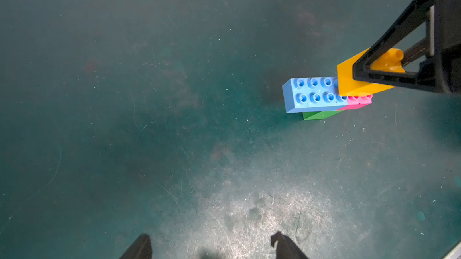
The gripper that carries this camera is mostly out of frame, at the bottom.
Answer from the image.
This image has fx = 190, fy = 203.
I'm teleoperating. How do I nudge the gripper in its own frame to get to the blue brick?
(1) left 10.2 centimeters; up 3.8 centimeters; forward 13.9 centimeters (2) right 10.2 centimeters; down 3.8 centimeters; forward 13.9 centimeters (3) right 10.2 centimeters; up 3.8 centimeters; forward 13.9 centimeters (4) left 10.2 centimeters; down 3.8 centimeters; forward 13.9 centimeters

3

